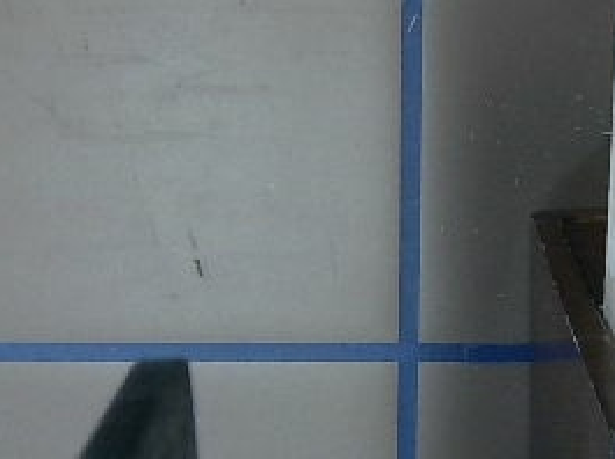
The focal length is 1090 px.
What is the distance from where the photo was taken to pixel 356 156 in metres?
0.513

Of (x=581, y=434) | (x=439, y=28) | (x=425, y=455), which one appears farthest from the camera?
(x=425, y=455)

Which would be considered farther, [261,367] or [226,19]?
[261,367]

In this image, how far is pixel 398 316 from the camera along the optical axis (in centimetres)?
53.6

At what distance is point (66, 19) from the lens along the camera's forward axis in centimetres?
50.6

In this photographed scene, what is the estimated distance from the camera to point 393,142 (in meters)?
0.509

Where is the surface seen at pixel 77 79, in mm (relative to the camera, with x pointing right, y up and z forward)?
(-106, 70, 514)

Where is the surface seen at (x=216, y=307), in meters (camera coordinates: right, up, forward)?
(-0.043, -0.037, 0.543)

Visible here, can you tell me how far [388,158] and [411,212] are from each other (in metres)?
0.028

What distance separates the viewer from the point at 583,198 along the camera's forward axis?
1.668 feet

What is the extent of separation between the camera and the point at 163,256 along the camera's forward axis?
1.764 ft

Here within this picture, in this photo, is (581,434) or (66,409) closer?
(581,434)

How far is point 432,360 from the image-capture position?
54.2 cm

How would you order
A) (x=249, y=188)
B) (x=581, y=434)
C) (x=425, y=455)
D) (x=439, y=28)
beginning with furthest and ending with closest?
(x=425, y=455)
(x=249, y=188)
(x=439, y=28)
(x=581, y=434)

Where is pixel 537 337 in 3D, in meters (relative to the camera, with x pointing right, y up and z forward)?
(0.106, -0.050, 0.503)

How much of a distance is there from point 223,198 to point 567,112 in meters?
0.167

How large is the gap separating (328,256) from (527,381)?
0.117m

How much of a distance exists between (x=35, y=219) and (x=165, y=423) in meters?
0.416

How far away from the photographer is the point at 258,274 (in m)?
0.536

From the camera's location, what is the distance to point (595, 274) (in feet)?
1.437

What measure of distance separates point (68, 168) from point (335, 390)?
0.551 ft

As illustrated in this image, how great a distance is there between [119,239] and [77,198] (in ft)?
0.091

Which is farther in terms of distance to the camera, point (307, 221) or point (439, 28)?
point (307, 221)
